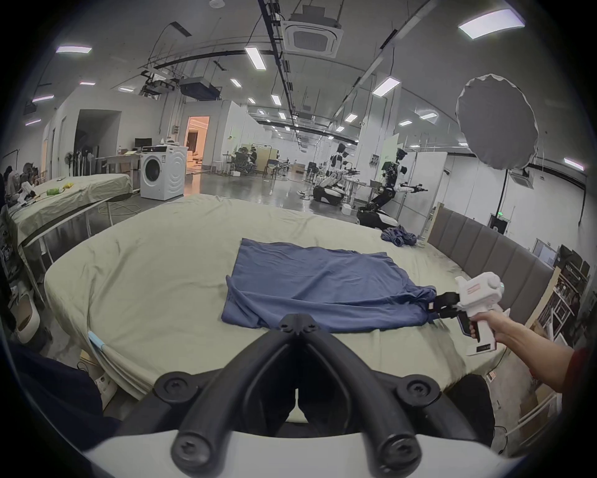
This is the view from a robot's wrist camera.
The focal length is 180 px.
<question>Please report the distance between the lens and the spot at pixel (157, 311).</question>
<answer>About 26.1cm</answer>
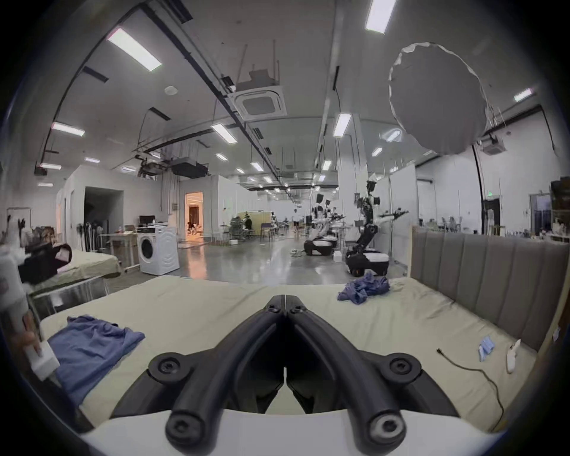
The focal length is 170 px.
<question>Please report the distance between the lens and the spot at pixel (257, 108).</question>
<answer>About 298.5cm</answer>
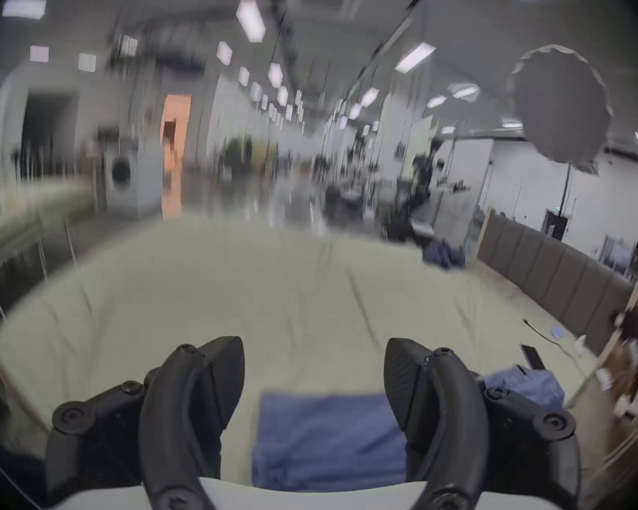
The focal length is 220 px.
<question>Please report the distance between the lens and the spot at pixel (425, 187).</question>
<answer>About 265.3cm</answer>
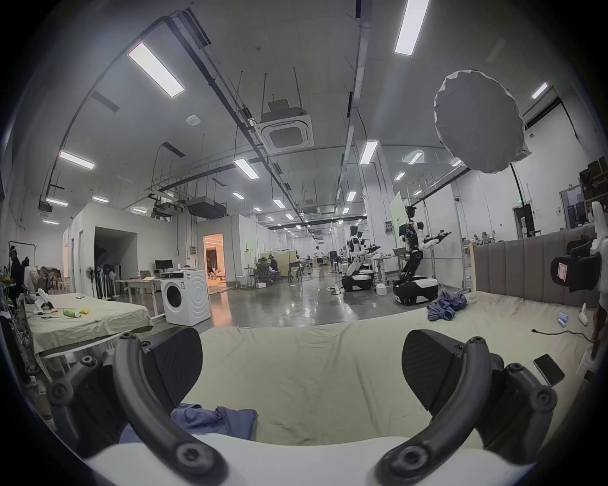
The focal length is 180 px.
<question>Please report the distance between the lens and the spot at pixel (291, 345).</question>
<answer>About 77.9cm</answer>
